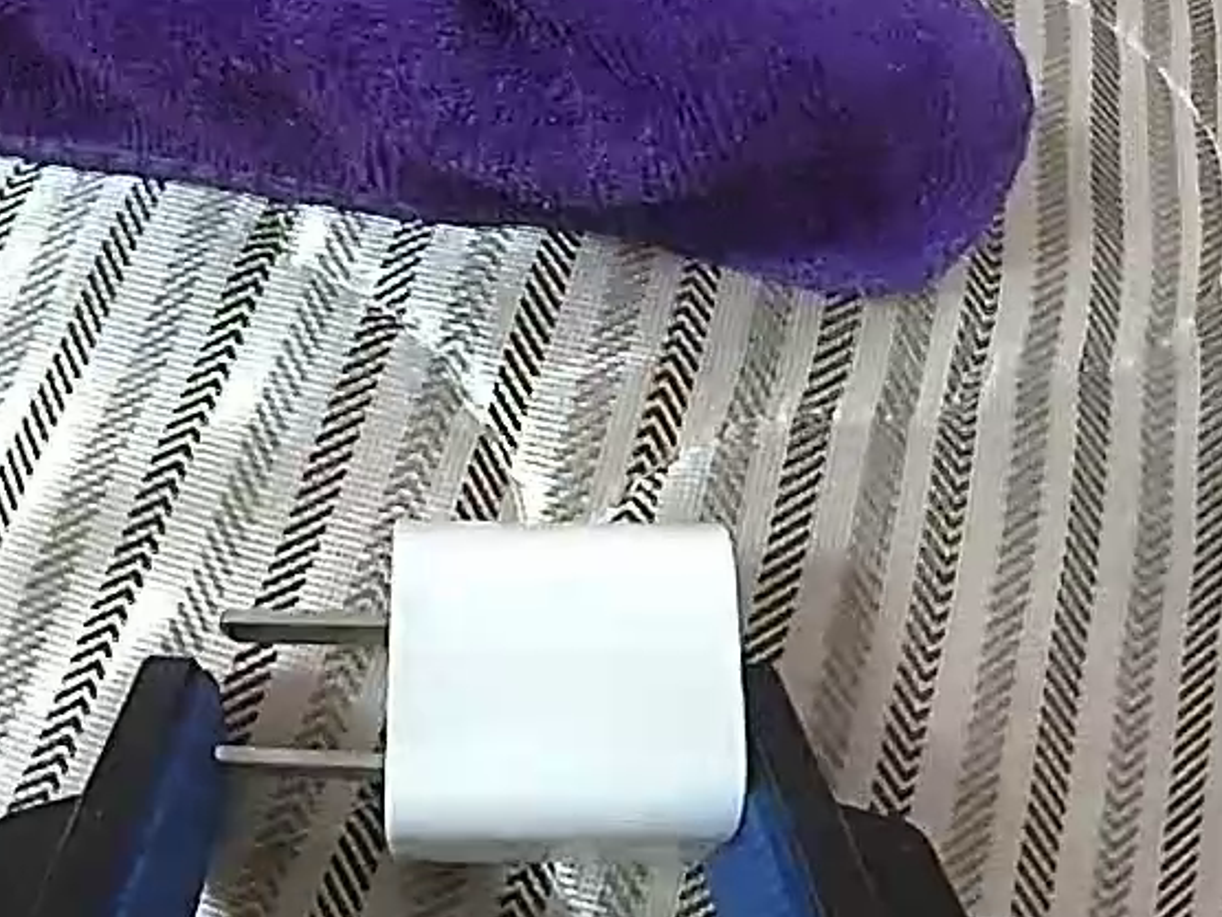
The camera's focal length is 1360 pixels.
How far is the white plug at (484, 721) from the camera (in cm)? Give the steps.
Real size ≈ 2.7 cm
Edges: (484, 524), (484, 863)
Size in the image = 863 − 524 = 339 px
Distance = focal length × real size / size in the image = 1360 × 2.7 / 339 = 10.8 cm
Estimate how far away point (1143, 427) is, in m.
0.14
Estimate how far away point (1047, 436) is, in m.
0.14
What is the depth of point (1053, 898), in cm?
11.4
